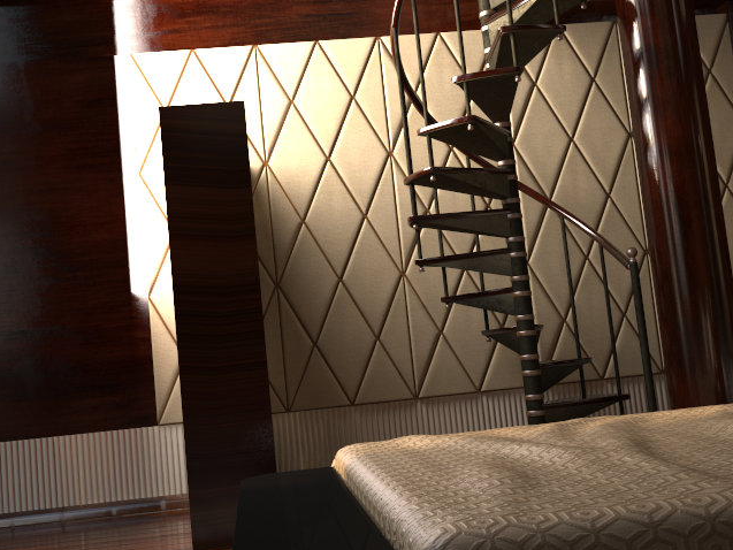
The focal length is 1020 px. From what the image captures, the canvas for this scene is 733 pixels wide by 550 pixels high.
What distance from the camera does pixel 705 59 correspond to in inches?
202

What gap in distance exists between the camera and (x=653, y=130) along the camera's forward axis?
414 centimetres

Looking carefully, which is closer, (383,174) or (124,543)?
(124,543)

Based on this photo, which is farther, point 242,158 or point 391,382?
point 391,382

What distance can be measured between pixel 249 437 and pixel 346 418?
131 cm

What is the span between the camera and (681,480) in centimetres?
147

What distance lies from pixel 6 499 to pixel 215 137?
6.89 ft

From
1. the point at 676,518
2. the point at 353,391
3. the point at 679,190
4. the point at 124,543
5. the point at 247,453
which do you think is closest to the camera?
the point at 676,518

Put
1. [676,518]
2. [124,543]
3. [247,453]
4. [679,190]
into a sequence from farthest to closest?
[679,190] > [124,543] > [247,453] > [676,518]

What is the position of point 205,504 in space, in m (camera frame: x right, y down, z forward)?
(-0.55, 0.78, 3.50)

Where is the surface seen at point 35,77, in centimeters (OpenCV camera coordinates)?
(-158, -94, 480)

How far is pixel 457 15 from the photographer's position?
13.3 feet

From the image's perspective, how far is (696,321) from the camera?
13.3 feet

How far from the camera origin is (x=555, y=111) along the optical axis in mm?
5031

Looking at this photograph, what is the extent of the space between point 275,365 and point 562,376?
4.29ft

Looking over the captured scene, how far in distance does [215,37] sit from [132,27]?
0.41m

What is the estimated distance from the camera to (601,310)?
4960 mm

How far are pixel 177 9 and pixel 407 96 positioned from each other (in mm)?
1263

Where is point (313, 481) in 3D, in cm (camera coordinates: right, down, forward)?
(-12, 48, 238)

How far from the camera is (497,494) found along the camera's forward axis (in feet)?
4.99

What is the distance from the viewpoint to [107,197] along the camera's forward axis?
15.7ft

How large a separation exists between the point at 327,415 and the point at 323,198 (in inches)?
40.4
